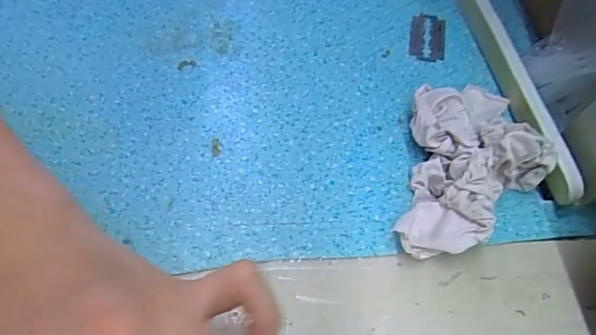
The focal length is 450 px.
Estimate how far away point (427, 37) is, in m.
0.286
